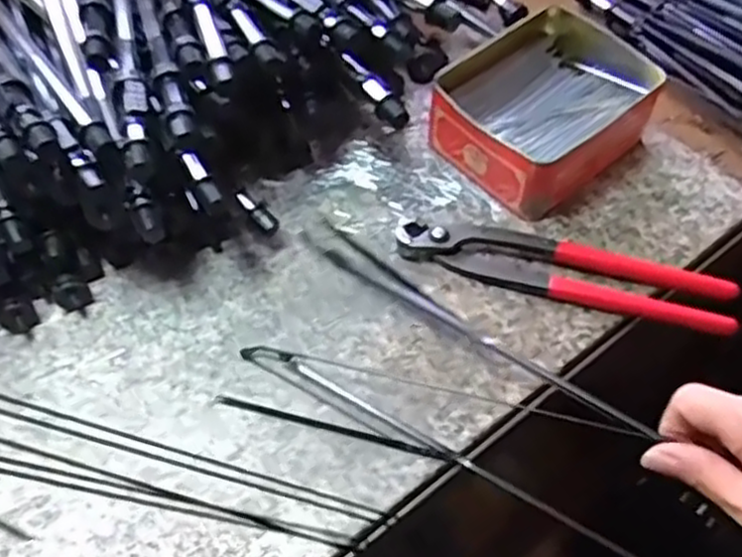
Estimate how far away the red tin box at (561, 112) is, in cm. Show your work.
Edges: (602, 26), (476, 184)
Physical size parallel to the image plane ≈ 12.7 cm
Apparent size = √((602 - 476)² + (184 - 26)²) = 202 px
Focal length ≈ 750 px
Distance from the camera = focal length × physical size / apparent size = 750 × 12.7 / 202 = 47.2 cm
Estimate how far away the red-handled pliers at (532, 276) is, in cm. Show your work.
Edges: (395, 241), (737, 322)
Physical size parallel to the image plane ≈ 20.3 cm
Apparent size = √((737 - 395)² + (322 - 241)²) = 351 px
Distance from the camera = focal length × physical size / apparent size = 750 × 20.3 / 351 = 43.4 cm
